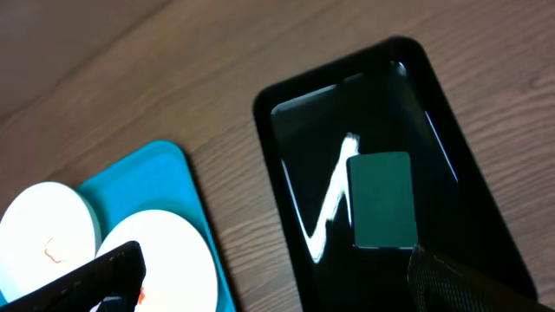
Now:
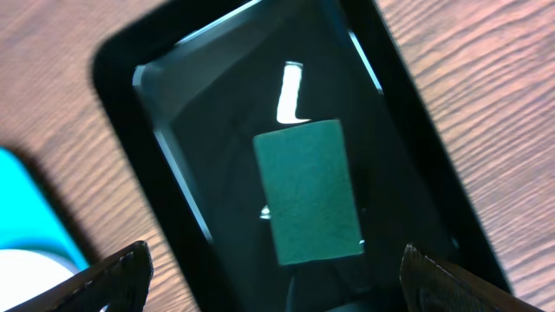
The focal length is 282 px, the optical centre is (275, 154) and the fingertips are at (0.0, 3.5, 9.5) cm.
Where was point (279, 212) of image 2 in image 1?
[361, 208]
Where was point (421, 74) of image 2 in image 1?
[469, 134]
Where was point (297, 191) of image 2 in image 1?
[376, 195]
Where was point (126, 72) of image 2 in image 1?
[270, 106]
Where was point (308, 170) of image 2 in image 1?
[385, 182]
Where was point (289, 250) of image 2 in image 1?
[365, 236]
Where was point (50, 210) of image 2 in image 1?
[196, 192]
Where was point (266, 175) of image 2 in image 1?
[355, 183]
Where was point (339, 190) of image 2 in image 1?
[405, 198]
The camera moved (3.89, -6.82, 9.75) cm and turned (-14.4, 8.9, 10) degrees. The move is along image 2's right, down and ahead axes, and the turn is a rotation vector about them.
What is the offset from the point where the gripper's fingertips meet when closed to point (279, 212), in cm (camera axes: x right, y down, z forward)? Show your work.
Match in image 1: (361, 208)
Lens distortion: small
Corrected for the turn = (361, 208) rotated by (14.4, -8.9, -10) degrees = (316, 125)
Parallax in y = 125 - 212 = -87 px
Pixels from centre = 125 - 154 = -29 px
Depth = (focal length × move down - pixels from centre × move ahead) / parallax = (282 × (-6.82) - (-29) × 9.75) / (-87) = (-1923.24 - (-282.75)) / (-87) = -1640.49 / (-87) = 18.9 cm
Right of the camera = (x - centre x) × depth / focal length = (279 - 275) × 18.9 / 282 = 0.3 cm
Down from the camera = (y - centre y) × depth / focal length = (212 - 154) × 18.9 / 282 = 3.9 cm
Offset = (right, down, depth) - fingertips = (0.3, 3.9, 18.9) - (0.0, 3.5, 9.5) = (0.3, 0.4, 9.4) cm
Between the fingers? no
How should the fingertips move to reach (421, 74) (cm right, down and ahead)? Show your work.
Match in image 1: (469, 134)
Lens distortion: small
Corrected for the turn = (469, 134) rotated by (14.4, -8.9, -10) degrees = (408, 36)
Parallax in y = 36 - 74 = -38 px
Pixels from centre = 36 - 154 = -118 px
Depth = (focal length × move down - pixels from centre × move ahead) / parallax = (282 × (-6.82) - (-118) × 9.75) / (-38) = (-1923.24 - (-1150.5)) / (-38) = -772.74 / (-38) = 20.3 cm
Right of the camera = (x - centre x) × depth / focal length = (421 - 275) × 20.3 / 282 = 10.5 cm
Down from the camera = (y - centre y) × depth / focal length = (74 - 154) × 20.3 / 282 = -5.8 cm
Offset = (right, down, depth) - fingertips = (10.5, -5.8, 20.3) - (0.0, 3.5, 9.5) = (10.5, -9.3, 10.8) cm
Between the fingers? no
